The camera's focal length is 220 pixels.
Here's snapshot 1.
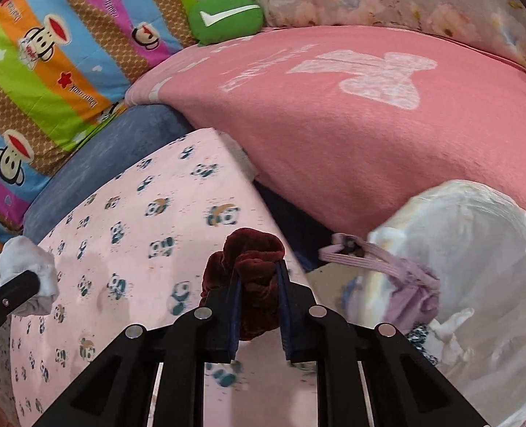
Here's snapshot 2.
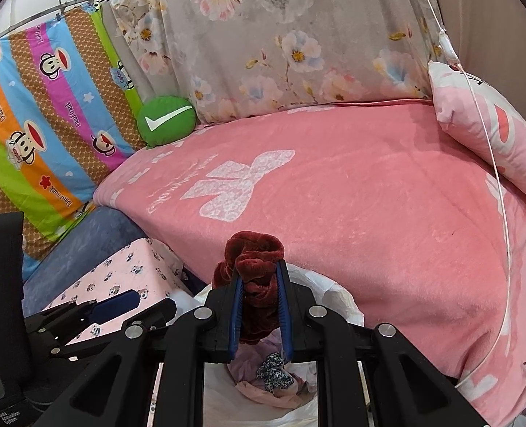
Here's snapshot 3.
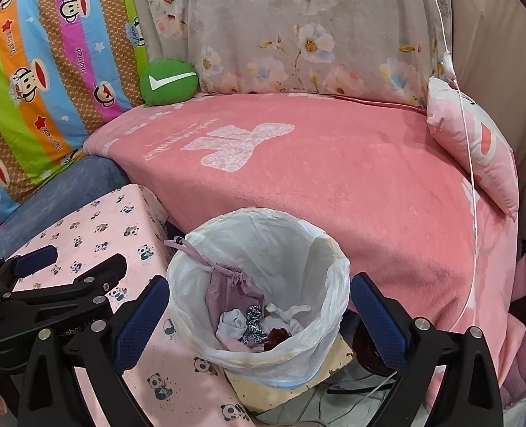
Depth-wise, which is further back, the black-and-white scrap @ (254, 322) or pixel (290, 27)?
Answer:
pixel (290, 27)
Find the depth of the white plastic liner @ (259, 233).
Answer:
39.4 centimeters
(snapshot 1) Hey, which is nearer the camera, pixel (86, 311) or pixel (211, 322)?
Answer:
pixel (211, 322)
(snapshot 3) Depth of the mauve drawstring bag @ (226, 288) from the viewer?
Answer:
37.5 centimeters
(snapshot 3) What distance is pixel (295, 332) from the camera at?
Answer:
38.5 centimeters
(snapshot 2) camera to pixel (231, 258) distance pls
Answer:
11.5 centimeters
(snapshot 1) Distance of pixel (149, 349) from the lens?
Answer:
5.8 centimeters
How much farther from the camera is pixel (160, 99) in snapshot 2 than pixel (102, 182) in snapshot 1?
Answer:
60.2 centimeters
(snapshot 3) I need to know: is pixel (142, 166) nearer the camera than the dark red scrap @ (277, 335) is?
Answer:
no
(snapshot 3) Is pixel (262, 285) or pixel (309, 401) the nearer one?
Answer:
pixel (262, 285)
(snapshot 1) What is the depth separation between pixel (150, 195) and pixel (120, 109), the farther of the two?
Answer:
47.0 centimeters
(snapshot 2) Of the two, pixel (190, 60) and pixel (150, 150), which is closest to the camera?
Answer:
pixel (190, 60)
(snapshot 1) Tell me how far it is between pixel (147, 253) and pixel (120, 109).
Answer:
86.6 centimeters
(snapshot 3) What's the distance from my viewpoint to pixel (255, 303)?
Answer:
41.2 centimeters
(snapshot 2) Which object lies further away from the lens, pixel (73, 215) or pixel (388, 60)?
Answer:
pixel (73, 215)
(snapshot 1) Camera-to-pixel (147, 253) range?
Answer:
21.7 centimeters
